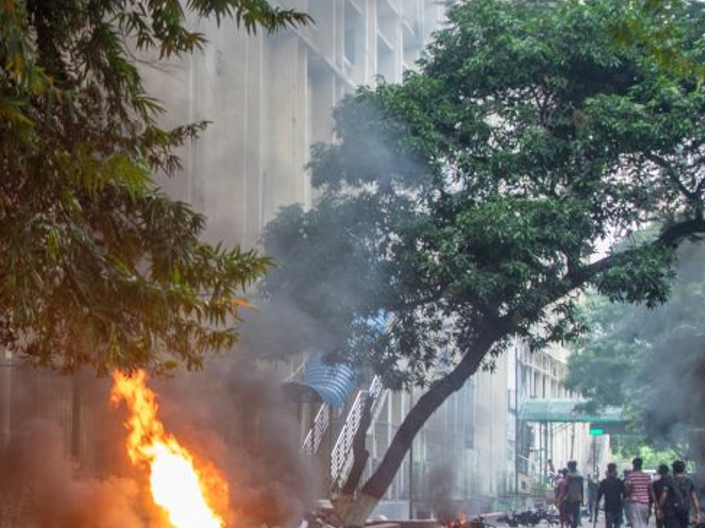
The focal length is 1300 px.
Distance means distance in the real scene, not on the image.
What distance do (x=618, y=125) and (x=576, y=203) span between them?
53.0 inches

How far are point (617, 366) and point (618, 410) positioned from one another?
3206 mm

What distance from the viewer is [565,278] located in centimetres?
2234

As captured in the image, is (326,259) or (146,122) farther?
(326,259)

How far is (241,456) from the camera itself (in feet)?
60.0

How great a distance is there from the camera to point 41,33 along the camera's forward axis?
9.10m

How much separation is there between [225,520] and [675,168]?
1009cm

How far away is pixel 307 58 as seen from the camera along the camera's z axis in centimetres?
3305

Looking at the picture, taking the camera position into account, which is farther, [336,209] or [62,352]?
[336,209]

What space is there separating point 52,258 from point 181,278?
42.2 inches

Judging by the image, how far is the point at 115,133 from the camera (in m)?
9.17

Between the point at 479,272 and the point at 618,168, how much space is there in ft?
9.66

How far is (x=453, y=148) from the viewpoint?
22197mm

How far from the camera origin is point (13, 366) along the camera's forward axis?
18.7 meters

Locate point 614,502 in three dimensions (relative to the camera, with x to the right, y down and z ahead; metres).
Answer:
(5.27, 4.90, 27.60)

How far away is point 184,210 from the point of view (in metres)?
9.11

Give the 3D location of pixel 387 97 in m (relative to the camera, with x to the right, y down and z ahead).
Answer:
(0.55, -2.83, 22.58)

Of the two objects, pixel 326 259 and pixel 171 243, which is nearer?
pixel 171 243

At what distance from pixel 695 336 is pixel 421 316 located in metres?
22.1

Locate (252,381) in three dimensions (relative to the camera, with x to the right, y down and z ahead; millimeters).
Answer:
(-1668, 1948, 21575)

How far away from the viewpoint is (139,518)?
14.5 meters
